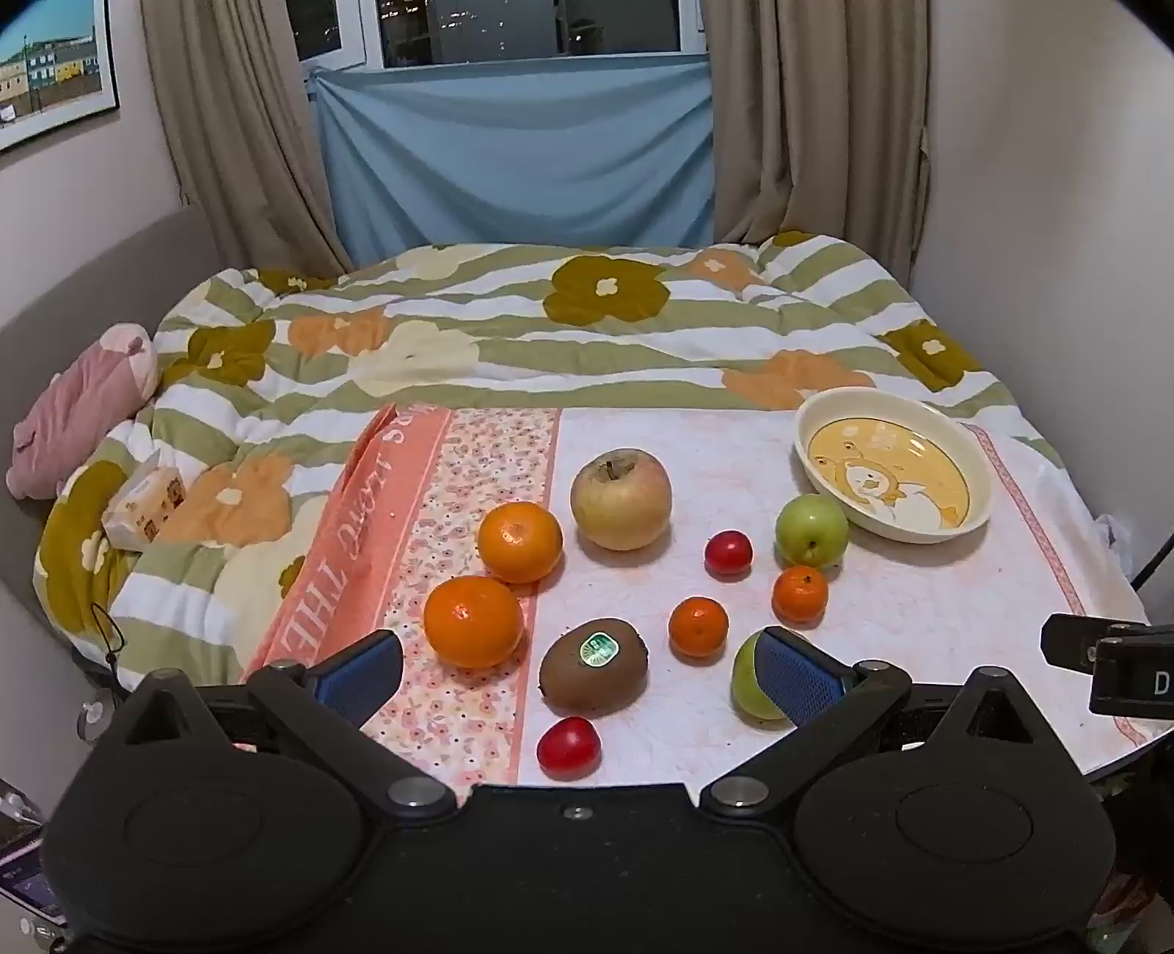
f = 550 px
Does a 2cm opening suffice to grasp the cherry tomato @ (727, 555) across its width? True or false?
False.
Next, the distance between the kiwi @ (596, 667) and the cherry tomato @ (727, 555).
12.9cm.
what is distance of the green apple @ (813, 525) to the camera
35.2cm.
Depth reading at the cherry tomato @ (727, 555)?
36.8cm.
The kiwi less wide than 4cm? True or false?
False.
